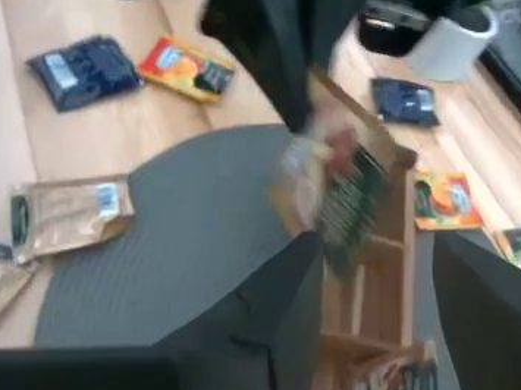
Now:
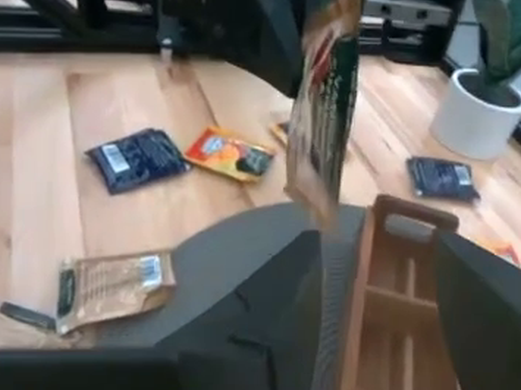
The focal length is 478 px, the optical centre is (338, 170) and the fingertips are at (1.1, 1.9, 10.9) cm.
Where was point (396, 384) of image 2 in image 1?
[347, 313]
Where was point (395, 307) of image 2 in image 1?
[356, 243]
